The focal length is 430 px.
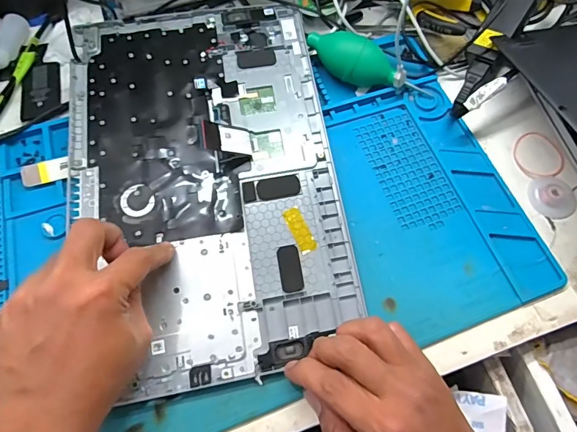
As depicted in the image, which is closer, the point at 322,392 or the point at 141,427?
the point at 322,392

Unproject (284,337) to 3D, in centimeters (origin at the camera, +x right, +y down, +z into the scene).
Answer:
(-0.2, 9.7, 35.9)

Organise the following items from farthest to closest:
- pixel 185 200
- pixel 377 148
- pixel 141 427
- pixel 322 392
1. pixel 377 148
2. pixel 185 200
3. pixel 141 427
4. pixel 322 392

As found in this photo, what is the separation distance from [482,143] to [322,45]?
20.1cm

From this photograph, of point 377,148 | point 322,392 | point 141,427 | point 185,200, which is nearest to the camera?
point 322,392

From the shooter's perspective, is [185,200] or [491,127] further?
[491,127]

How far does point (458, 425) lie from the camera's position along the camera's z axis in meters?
0.305

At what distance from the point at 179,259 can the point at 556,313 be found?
330mm

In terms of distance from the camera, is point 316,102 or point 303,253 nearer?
point 303,253

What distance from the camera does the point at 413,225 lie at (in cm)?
40.0

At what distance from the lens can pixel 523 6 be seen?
0.437 metres

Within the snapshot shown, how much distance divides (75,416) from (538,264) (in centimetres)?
37.3

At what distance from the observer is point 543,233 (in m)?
0.400

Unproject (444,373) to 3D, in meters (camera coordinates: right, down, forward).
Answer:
(0.128, 0.126, 0.354)

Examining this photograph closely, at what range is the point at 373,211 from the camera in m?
0.404

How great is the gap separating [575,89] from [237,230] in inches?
13.96

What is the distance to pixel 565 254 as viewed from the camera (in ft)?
1.264

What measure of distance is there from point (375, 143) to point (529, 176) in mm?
160

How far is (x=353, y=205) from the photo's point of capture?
40.8 cm

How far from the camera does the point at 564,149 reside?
420mm

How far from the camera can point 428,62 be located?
0.464 meters

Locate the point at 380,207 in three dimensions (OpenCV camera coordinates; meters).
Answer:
(0.089, -0.009, 0.407)

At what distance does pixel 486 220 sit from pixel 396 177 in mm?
93
